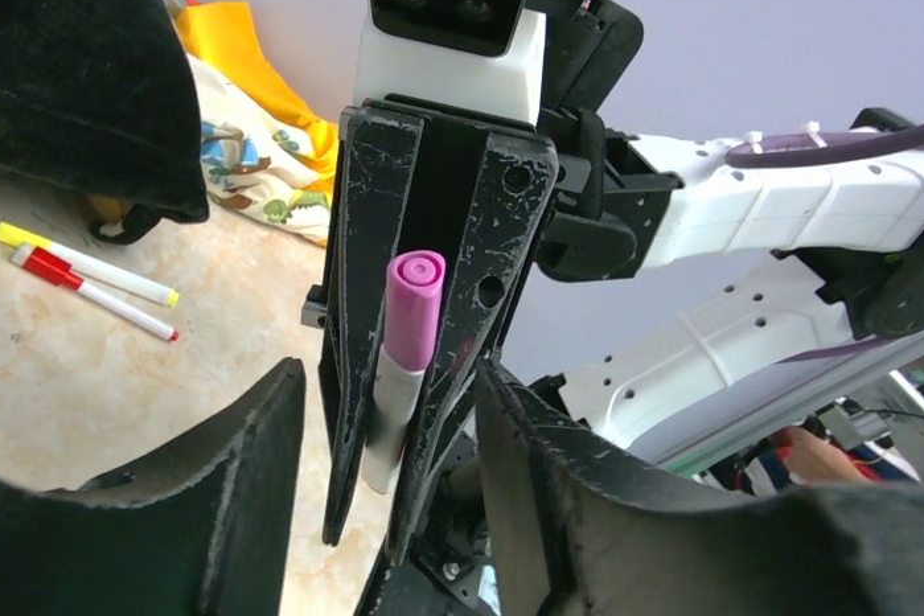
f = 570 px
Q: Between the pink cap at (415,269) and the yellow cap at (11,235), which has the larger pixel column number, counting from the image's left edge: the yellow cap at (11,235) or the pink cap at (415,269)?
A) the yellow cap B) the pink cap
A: B) the pink cap
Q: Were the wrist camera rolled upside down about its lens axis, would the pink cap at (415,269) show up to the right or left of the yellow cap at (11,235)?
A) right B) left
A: B) left
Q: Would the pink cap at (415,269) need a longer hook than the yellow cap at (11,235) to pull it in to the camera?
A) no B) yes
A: A) no
